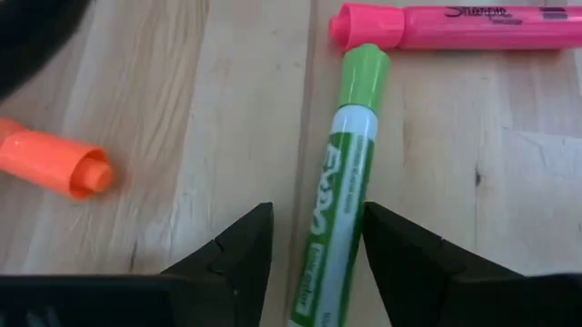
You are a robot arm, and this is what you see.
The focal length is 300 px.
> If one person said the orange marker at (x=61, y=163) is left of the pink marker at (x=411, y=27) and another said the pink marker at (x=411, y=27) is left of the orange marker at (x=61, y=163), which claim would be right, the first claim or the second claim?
The first claim
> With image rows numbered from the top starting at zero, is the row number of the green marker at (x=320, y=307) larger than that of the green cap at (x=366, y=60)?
Yes
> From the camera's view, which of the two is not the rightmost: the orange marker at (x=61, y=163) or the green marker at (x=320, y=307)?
The orange marker
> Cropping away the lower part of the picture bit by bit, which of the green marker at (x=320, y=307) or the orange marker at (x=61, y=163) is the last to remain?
The orange marker
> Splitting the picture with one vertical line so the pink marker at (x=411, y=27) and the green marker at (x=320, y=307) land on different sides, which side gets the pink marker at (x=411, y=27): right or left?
Right
